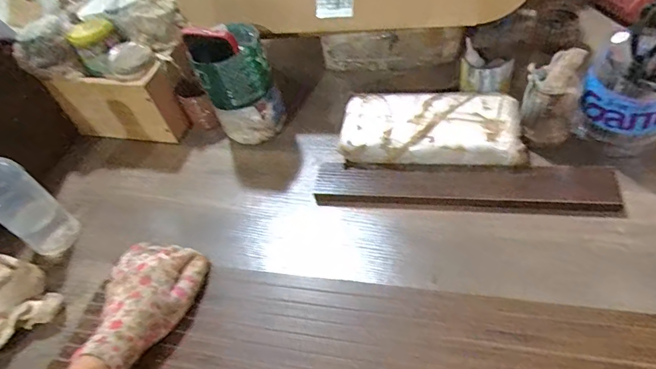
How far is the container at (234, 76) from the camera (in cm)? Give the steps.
Opposite edges: (215, 26), (259, 144)
Real span ≈ 18.6 cm
Apparent span = √((259 − 215)² + (144 − 26)²) = 126 px
Focal length ≈ 440 px
Distance from the camera = focal length × real span / apparent span = 440 × 18.6 / 126 = 65.0 cm
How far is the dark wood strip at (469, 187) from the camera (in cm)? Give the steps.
Opposite edges: (314, 185), (619, 191)
Real span ≈ 39.3 cm
Apparent span = √((619 − 314)² + (191 − 185)²) = 305 px
Distance from the camera = focal length × real span / apparent span = 440 × 39.3 / 305 = 56.7 cm
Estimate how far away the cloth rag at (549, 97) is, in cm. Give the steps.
Opposite edges: (559, 50), (540, 146)
Real span ≈ 12.5 cm
Apparent span = √((559 − 540)² + (146 − 50)²) = 98 px
Distance from the camera = focal length × real span / apparent span = 440 × 12.5 / 98 = 56.1 cm
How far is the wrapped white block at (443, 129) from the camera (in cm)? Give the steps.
Opposite edges: (340, 128), (521, 129)
Real span ≈ 24.9 cm
Apparent span = √((521 − 340)² + (129 − 128)²) = 181 px
Distance from the camera = focal length × real span / apparent span = 440 × 24.9 / 181 = 60.5 cm
